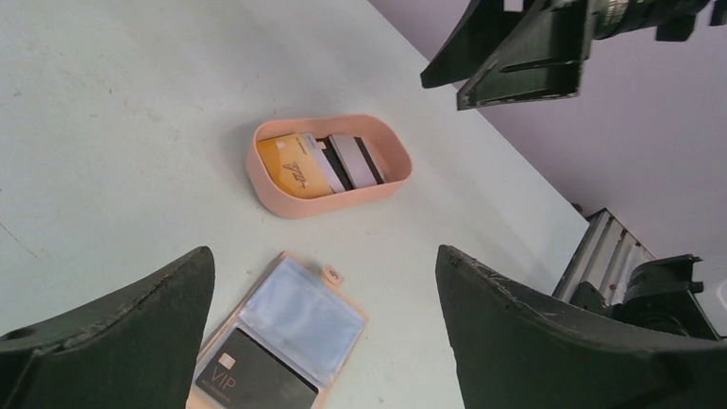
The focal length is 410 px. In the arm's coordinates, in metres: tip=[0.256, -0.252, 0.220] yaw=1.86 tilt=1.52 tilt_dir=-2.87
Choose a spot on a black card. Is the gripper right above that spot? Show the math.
Black card: at (250, 382)
Going straight down, the gripper lands at: (217, 380)
Error right in the picture ≈ 0.026 m
Error up in the picture ≈ 0.002 m
Picture right, in the arm's axes = (cos(yaw), sin(yaw)) = (cos(1.86), sin(1.86)) = (-0.285, 0.958)
Picture up, in the arm's axes = (-sin(yaw), cos(yaw)) = (-0.958, -0.285)
Move = error right × picture right + error up × picture up = 0.026 × (-0.285, 0.958) + 0.002 × (-0.958, -0.285) = (-0.009, 0.024) m
New position = tip + move = (0.256, -0.252) + (-0.009, 0.024) = (0.247, -0.228) m
Length of the move = √((-0.009)² + 0.024²) = 0.026 m
Lined up (within 0.02 m)? 0.026 ≥ 0.02, so no
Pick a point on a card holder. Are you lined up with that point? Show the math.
Card holder: at (275, 355)
Going straight down, the gripper lands at: (217, 380)
Error right in the picture ≈ 0.044 m
Error up in the picture ≈ 0.024 m
Picture right, in the arm's axes = (cos(yaw), sin(yaw)) = (cos(1.86), sin(1.86)) = (-0.285, 0.958)
Picture up, in the arm's axes = (-sin(yaw), cos(yaw)) = (-0.958, -0.285)
Move = error right × picture right + error up × picture up = 0.044 × (-0.285, 0.958) + 0.024 × (-0.958, -0.285) = (-0.036, 0.035) m
New position = tip + move = (0.256, -0.252) + (-0.036, 0.035) = (0.220, -0.217) m
Length of the move = √((-0.036)² + 0.035²) = 0.050 m
Lined up (within 0.02 m)? 0.050 ≥ 0.02, so no
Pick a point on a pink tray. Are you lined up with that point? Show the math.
Pink tray: at (292, 207)
Going straight down, the gripper lands at: (217, 380)
Error right in the picture ≈ 0.043 m
Error up in the picture ≈ 0.157 m
Picture right, in the arm's axes = (cos(yaw), sin(yaw)) = (cos(1.86), sin(1.86)) = (-0.285, 0.958)
Picture up, in the arm's axes = (-sin(yaw), cos(yaw)) = (-0.958, -0.285)
Move = error right × picture right + error up × picture up = 0.043 × (-0.285, 0.958) + 0.157 × (-0.958, -0.285) = (-0.163, -0.004) m
New position = tip + move = (0.256, -0.252) + (-0.163, -0.004) = (0.093, -0.256) m
Length of the move = √((-0.163)² + (-0.004)²) = 0.163 m
Lined up (within 0.02 m)? 0.163 ≥ 0.02, so no
